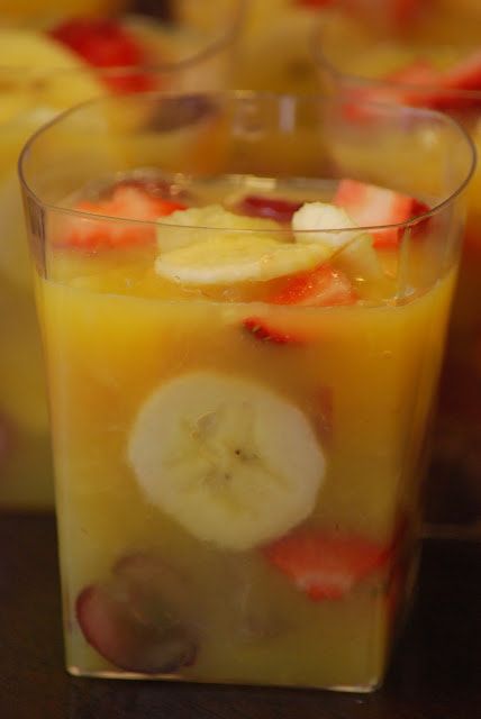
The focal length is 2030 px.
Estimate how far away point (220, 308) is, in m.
0.300
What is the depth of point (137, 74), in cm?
37.2
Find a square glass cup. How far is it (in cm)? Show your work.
Position in the image: (241, 380)
Opposite edges: (236, 681), (241, 97)
Size in the image = √((241 - 236)² + (681 - 97)²) = 584 px
Physical size ≈ 9.1 cm
Distance from the camera = focal length × physical size / size in the image = 2030 × 9.1 / 584 = 31.6 cm
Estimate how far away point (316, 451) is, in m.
0.310
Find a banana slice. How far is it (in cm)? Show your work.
Position in the image: (227, 458)
Opposite edges: (139, 413), (312, 506)
Size in the image = √((312 - 139)² + (506 - 413)²) = 196 px
Physical size ≈ 3.0 cm
Distance from the camera = focal length × physical size / size in the image = 2030 × 3.0 / 196 = 31.1 cm
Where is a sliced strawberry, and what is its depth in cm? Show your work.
Position in the image: (116, 209)
Opposite edges: (55, 243), (180, 202)
Size in the image = √((180 - 55)² + (243 - 202)²) = 132 px
Physical size ≈ 2.0 cm
Distance from the camera = focal length × physical size / size in the image = 2030 × 2.0 / 132 = 30.8 cm
